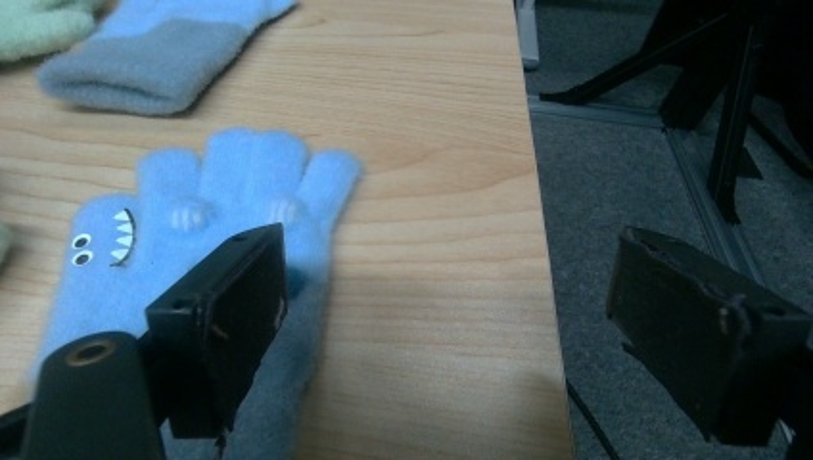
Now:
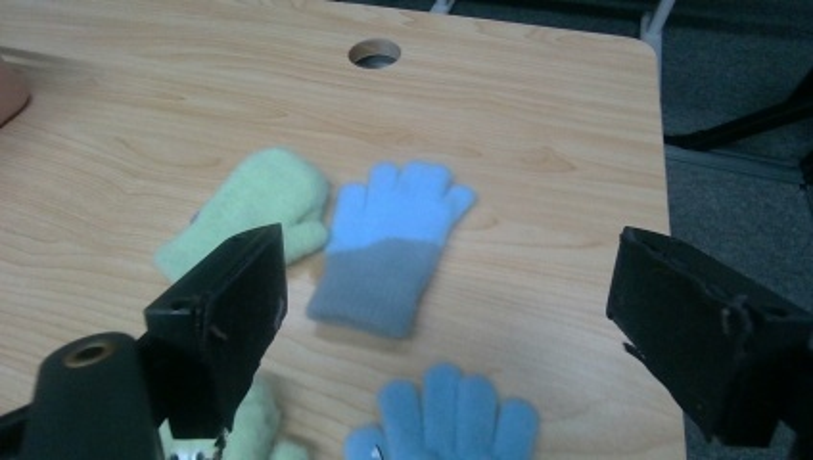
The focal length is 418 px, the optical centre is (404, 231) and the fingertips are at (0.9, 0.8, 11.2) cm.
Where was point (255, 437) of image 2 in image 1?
out of view
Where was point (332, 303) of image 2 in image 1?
[89, 63]
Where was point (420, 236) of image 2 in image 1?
[221, 20]
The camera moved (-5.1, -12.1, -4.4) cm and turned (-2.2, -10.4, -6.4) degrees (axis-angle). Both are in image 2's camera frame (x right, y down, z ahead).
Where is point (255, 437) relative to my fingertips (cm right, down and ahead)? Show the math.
Match in image 1: out of view, so can't triangulate
Estimated depth ≈ 17.7 cm
Right of the camera ≈ -6.4 cm
Down from the camera ≈ 8.9 cm
Offset = (right, down, depth) - fingertips = (-6.4, 8.9, 17.7) - (0.9, 0.8, 11.2) = (-7.3, 8.1, 6.5) cm
Would closing now pinch that exact spot? no
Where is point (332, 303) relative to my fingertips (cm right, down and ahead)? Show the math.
Match in image 1: (89, 63)
Lens distortion: small
With the camera's turn undone = (89, 63) rotated by (2.2, 10.4, 6.4) degrees = (209, 36)
Disparity in y = 36 - 303 = -267 px
Pixels from centre = 36 - 231 = -195 px
Depth = (focal length × move down - pixels from centre × move ahead) / disparity = (418 × (-12.1) - (-195) × (-4.4)) / (-267) = (-5057.8 - 858) / (-267) = -5915.8 / (-267) = 22.2 cm
Right of the camera = (x - centre x) × depth / focal length = (332 - 404) × 22.2 / 418 = -3.8 cm
Down from the camera = (y - centre y) × depth / focal length = (303 - 231) × 22.2 / 418 = 3.8 cm
Offset = (right, down, depth) - fingertips = (-3.8, 3.8, 22.2) - (0.9, 0.8, 11.2) = (-4.7, 3.0, 11.0) cm
Would closing now pinch that exact spot? no
